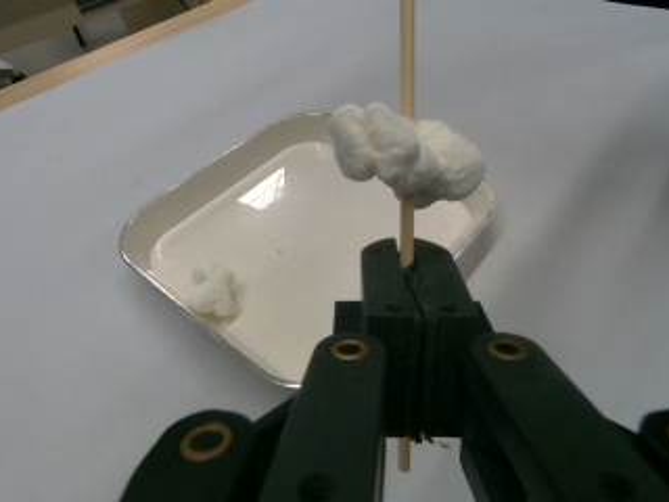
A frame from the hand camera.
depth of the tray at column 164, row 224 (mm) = 251
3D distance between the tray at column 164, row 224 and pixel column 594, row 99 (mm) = 296
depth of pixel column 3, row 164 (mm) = 319
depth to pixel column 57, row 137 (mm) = 336
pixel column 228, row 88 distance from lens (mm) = 363
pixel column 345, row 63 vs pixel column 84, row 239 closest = pixel column 84, row 239
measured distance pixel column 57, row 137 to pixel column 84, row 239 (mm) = 124
